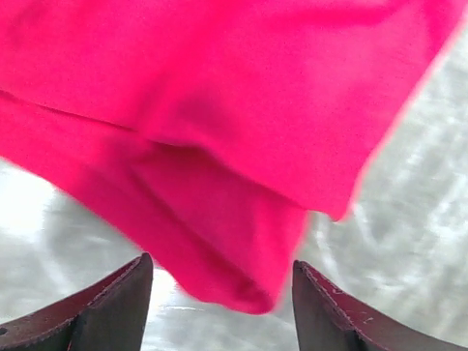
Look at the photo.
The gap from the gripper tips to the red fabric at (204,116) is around 6.9 centimeters.
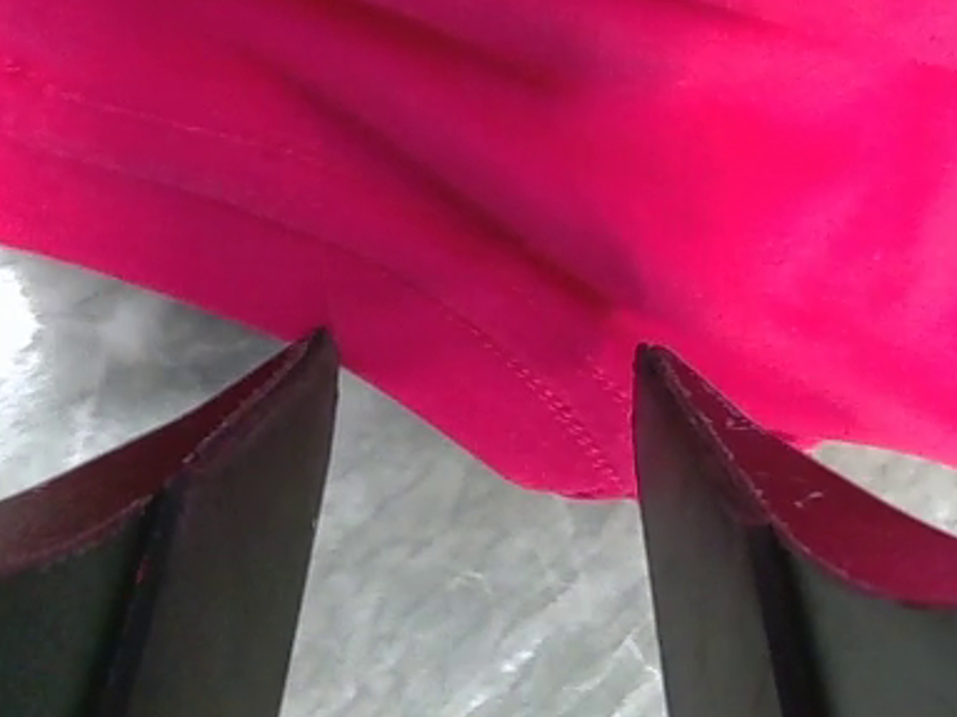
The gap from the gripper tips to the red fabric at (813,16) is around 7.3 centimeters.
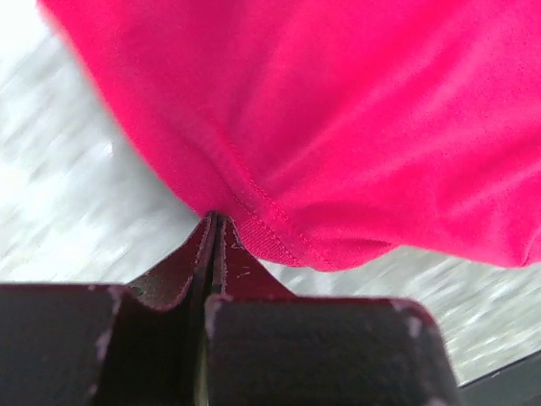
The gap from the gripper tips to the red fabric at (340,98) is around 6.5 centimeters.
